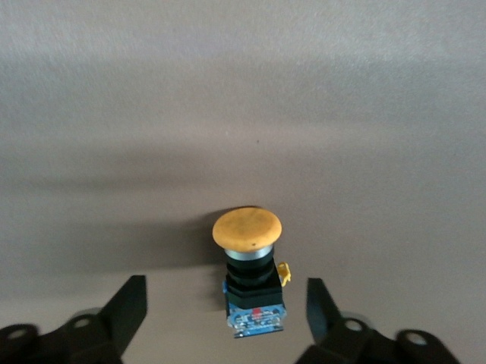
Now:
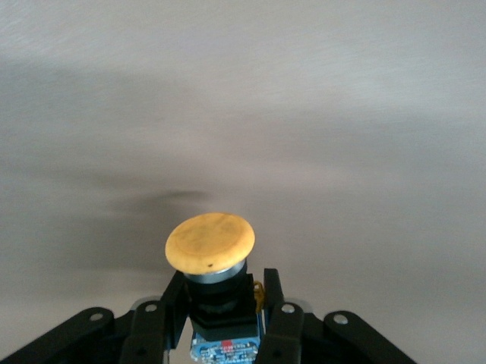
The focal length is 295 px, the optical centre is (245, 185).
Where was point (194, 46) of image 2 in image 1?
[285, 70]
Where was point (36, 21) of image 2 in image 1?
[137, 68]
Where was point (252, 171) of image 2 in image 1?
[341, 180]
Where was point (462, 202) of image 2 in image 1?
out of view
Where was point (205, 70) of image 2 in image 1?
[296, 92]
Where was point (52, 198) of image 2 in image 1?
[156, 228]
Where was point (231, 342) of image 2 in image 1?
moved
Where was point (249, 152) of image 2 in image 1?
[338, 163]
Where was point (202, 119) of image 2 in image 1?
[294, 138]
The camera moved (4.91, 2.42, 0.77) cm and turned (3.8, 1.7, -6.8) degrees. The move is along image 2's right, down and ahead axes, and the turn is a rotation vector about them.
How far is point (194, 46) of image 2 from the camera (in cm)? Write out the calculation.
Same point in image 1: (285, 70)
Lens distortion: small
Corrected for the turn = (285, 70) rotated by (-3.8, -1.7, 6.8) degrees = (287, 97)
Shift in x = 287 - 194 = 93 px
Pixels from centre = 287 - 245 = 42 px
Depth = (focal length * move right - pixels from centre * move ahead) / shift = (295 * 4.91 - 42 * 0.77) / 93 = (1448.45 - 32.34) / 93 = 1416.11 / 93 = 15.2 cm
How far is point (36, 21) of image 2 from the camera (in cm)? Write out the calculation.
Same point in image 1: (137, 68)
Lens distortion: small
Corrected for the turn = (137, 68) rotated by (-3.8, -1.7, 6.8) degrees = (143, 77)
Shift in x = 143 - 36 = 107 px
Pixels from centre = 143 - 245 = -102 px
Depth = (focal length * move right - pixels from centre * move ahead) / shift = (295 * 4.91 - (-102) * 0.77) / 107 = (1448.45 - (-78.54)) / 107 = 1526.99 / 107 = 14.3 cm
